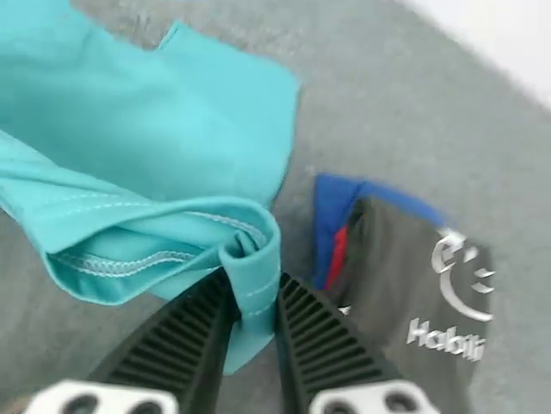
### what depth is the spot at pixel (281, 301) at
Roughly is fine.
Its depth is about 11 cm.

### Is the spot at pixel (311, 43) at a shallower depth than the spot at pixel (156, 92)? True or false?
false

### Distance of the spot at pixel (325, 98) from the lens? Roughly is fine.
The depth is 39 cm.

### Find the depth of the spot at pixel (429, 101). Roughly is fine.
44 cm.

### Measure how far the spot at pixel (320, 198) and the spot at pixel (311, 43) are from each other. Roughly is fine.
They're about 16 cm apart.

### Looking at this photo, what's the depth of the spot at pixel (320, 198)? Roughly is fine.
The depth is 35 cm.

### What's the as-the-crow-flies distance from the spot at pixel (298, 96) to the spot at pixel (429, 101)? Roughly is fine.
~17 cm

